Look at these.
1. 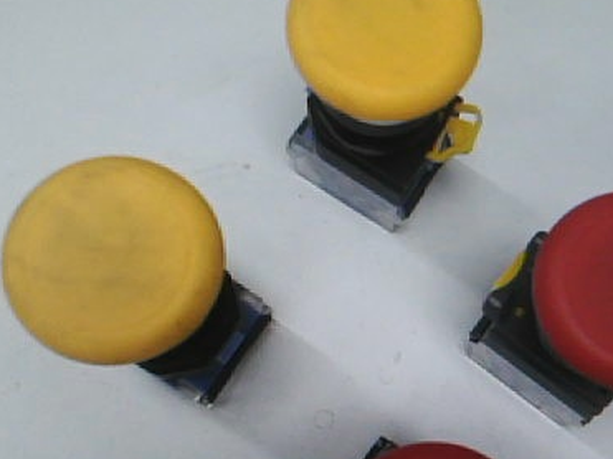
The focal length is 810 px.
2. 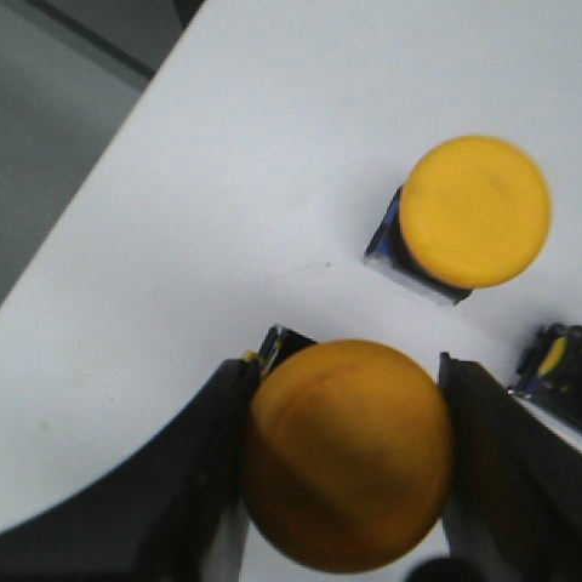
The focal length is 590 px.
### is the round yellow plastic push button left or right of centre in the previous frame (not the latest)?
left

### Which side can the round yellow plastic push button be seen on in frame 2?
right

